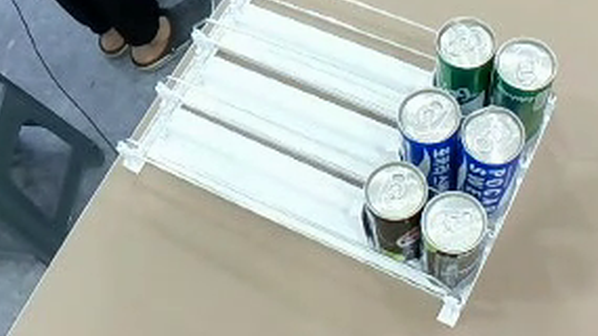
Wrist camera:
If the green can @ (525, 61) and the blue-and-white can @ (426, 114) traded places, would the blue-and-white can @ (426, 114) then be on the left or right of the green can @ (525, 61) in the photo?
=> right
To correct an aim that landed on the blue-and-white can @ (426, 114) when the green can @ (525, 61) was the target, which way in the image should it move, left or right?
=> right
Which of the black can @ (395, 192) or the blue-and-white can @ (426, 114) would a wiper moving upward from the image's bottom border reach sooner?
=> the black can
